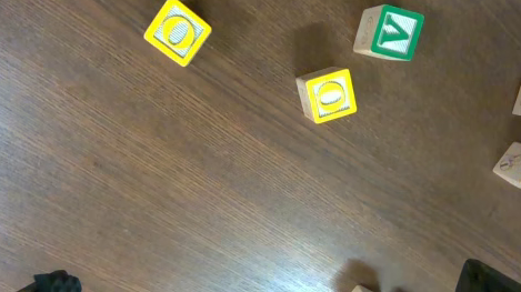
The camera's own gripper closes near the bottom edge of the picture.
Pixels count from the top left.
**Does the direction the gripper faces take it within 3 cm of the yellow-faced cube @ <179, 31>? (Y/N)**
N

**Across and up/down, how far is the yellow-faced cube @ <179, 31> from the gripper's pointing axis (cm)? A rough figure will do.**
left 5 cm, up 5 cm

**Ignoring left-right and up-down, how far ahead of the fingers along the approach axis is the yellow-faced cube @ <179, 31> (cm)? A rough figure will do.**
16 cm

